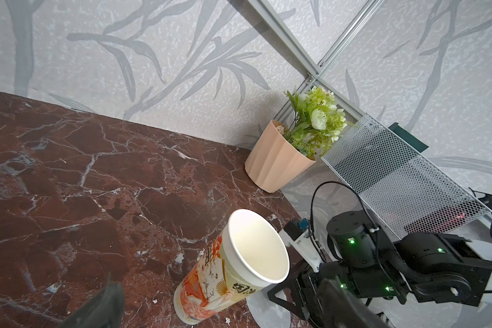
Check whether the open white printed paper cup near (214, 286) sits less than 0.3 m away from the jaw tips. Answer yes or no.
yes
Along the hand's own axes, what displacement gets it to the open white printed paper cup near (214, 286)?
left by 0.008 m, down by 0.123 m, forward by 0.095 m
